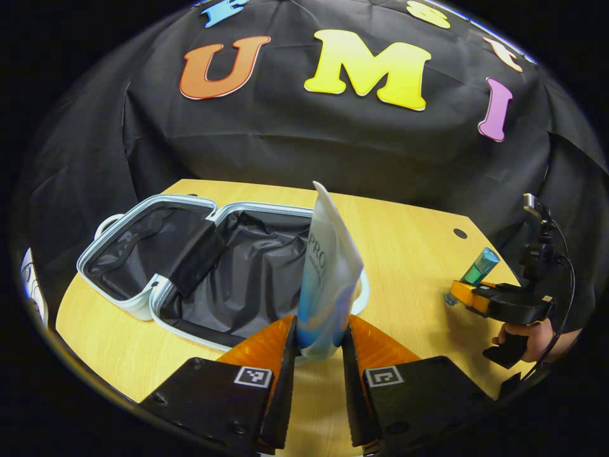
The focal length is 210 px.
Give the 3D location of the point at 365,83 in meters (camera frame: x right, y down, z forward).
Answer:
(0.152, -0.450, 0.391)

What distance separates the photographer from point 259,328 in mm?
229

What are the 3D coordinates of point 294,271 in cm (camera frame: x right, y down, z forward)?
(-1.7, 8.1, 32.3)

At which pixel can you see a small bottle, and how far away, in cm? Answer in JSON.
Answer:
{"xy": [478, 270], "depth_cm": 22.3}

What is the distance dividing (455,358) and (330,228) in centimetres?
33.7

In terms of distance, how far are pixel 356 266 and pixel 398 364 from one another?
0.059 meters

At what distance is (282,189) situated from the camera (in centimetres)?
62.9

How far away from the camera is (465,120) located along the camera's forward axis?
1.233 ft

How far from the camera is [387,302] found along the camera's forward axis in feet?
0.972

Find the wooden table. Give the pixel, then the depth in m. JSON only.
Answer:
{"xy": [413, 254], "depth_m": 0.403}

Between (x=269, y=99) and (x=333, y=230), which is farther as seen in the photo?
(x=269, y=99)

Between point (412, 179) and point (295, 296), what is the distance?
1.766 feet

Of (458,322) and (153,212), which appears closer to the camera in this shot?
(458,322)

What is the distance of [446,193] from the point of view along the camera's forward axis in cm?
56.2

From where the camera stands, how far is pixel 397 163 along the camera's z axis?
53.3 centimetres

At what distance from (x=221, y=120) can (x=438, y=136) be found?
0.666 metres

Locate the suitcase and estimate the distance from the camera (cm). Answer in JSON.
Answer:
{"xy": [198, 273], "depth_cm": 27.4}

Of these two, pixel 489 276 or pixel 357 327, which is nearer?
pixel 357 327

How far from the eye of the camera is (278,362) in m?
0.076

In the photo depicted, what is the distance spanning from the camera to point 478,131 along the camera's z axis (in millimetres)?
380
